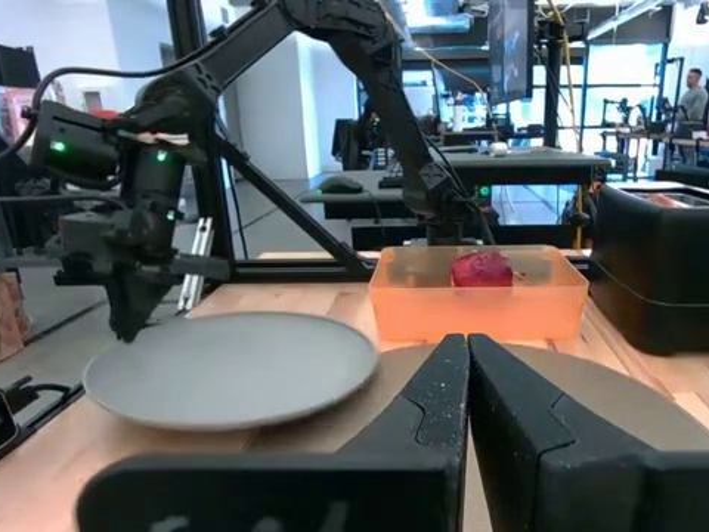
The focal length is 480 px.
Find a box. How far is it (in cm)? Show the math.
Position in the image: (532, 311)
Edge pixels: (371, 294), (585, 292)
Size in the image = √((585 − 371)² + (294 − 292)²) = 214 px
Actual size ≈ 24.4 cm
Depth = focal length × actual size ÷ size in the image = 480 × 24.4 ÷ 214 = 54.7 cm
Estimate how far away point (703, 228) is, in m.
0.479
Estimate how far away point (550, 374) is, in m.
0.478
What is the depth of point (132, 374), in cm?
43.0
